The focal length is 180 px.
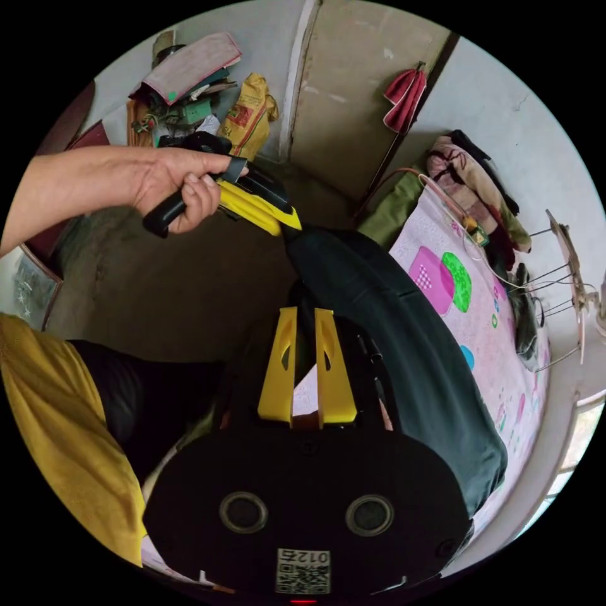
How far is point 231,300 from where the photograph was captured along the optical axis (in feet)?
3.658

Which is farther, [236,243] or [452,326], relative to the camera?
[236,243]

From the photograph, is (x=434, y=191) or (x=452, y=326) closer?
(x=452, y=326)

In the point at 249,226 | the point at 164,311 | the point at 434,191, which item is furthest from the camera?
the point at 249,226

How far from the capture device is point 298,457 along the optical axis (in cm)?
4.2

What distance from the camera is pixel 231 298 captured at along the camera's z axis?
1116mm

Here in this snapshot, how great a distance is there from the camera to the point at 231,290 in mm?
1131

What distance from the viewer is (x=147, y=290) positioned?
1.031 metres

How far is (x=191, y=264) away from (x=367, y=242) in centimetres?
127.8

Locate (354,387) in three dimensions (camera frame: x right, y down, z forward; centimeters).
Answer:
(2.1, 3.2, 6.8)

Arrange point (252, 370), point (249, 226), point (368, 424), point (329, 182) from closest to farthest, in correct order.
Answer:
1. point (368, 424)
2. point (252, 370)
3. point (249, 226)
4. point (329, 182)

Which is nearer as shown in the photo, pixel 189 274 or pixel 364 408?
pixel 364 408

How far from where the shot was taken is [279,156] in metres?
1.512

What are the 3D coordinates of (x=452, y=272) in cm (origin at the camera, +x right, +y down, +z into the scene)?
(39.6, -10.1, 37.1)

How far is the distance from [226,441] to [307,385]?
0.676 ft

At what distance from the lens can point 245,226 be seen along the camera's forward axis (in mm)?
1268

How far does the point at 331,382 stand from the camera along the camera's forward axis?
0.232ft

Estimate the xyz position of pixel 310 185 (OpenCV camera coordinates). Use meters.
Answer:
(0.055, -1.264, 1.545)

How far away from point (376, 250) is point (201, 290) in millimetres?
1160

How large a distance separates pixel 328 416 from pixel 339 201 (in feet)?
6.172

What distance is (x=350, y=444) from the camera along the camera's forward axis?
0.146 ft

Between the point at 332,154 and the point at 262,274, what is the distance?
1316mm

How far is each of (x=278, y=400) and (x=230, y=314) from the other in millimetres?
1128
